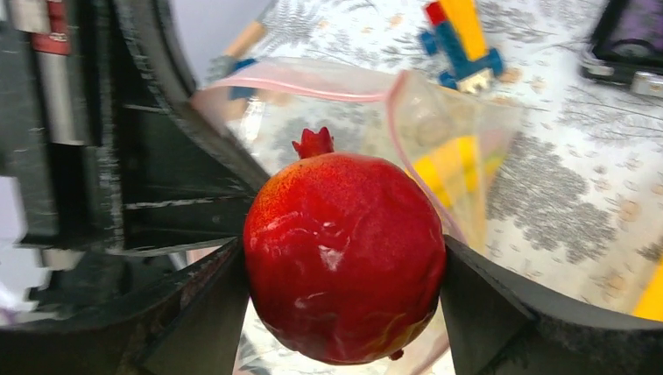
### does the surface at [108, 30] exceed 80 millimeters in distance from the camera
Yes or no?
yes

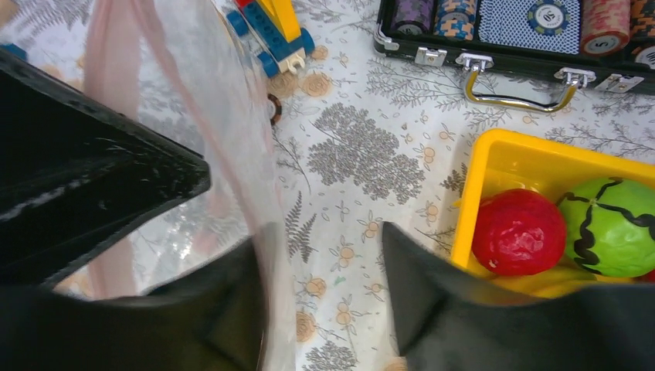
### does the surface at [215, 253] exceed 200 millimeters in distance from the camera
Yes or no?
yes

